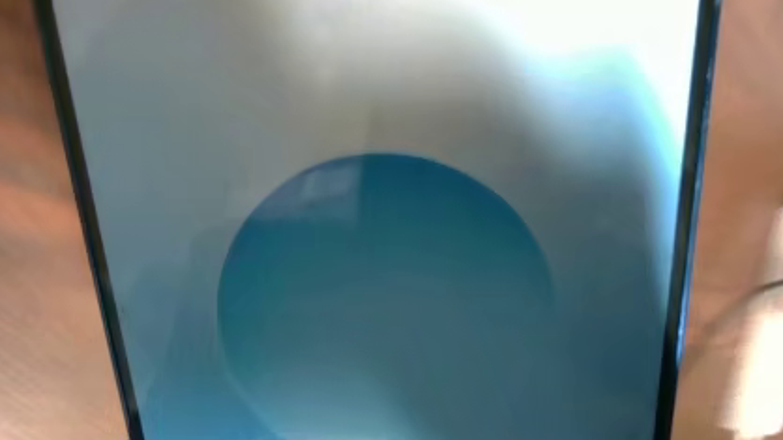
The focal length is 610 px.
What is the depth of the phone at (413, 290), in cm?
8.1
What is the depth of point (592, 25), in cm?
7.1
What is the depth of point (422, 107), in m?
0.074
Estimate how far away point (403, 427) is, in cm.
8.8
